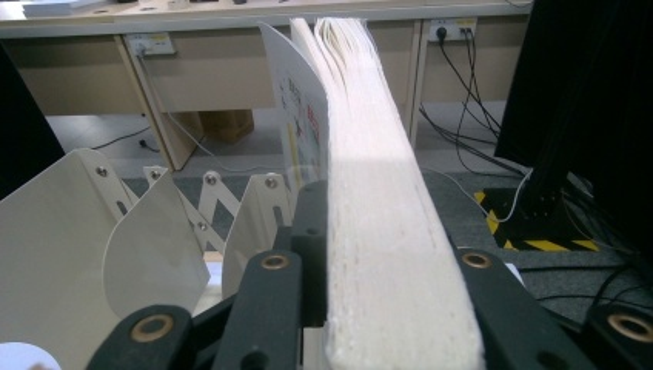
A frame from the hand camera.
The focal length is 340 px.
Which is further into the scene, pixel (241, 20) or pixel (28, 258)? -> Pixel (241, 20).
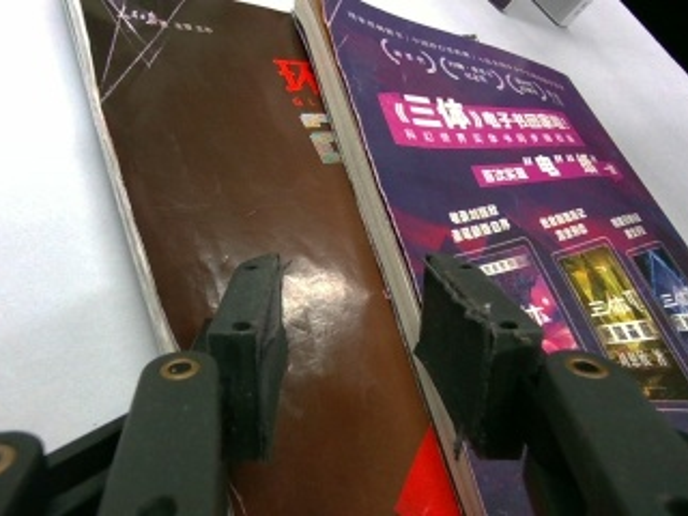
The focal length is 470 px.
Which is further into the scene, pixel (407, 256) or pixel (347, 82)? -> Pixel (347, 82).
